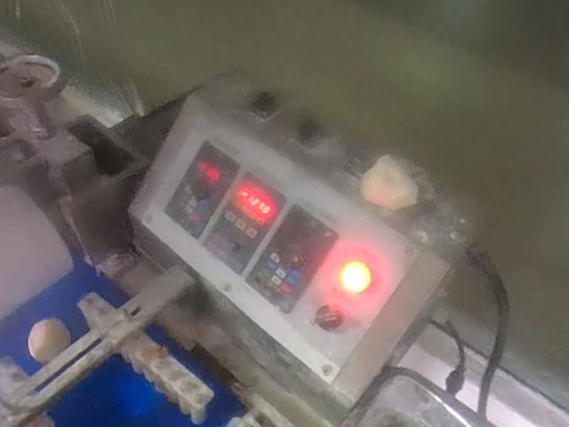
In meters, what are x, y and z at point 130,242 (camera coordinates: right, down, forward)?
(-0.214, 0.040, 0.660)

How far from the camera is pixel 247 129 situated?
1.811 feet

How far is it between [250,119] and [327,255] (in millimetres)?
188

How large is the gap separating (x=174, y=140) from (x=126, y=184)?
0.087m

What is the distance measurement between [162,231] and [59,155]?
5.86 inches

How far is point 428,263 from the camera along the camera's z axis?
44.4 cm

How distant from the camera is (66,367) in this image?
0.486m

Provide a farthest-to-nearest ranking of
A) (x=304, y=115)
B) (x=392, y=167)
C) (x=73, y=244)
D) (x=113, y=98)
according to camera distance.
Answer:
1. (x=113, y=98)
2. (x=73, y=244)
3. (x=304, y=115)
4. (x=392, y=167)

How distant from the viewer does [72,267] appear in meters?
0.658

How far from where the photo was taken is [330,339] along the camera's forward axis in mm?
478

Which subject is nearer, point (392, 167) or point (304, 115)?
point (392, 167)

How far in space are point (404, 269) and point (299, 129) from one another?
0.194 m

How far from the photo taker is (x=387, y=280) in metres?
0.452

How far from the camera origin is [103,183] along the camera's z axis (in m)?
0.593

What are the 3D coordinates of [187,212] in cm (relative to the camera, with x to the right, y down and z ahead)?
(-11.3, -0.1, 55.3)

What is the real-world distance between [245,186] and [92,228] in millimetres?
245

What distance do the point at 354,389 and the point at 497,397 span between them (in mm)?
718

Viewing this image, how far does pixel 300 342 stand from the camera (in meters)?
0.492

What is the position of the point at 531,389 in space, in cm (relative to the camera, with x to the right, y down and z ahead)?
(52.4, 37.3, 101.1)

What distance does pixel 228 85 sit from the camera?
0.586 m

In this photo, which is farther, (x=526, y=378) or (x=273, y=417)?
(x=526, y=378)

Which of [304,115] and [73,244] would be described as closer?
[304,115]

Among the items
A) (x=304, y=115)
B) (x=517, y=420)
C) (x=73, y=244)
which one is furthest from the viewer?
(x=517, y=420)
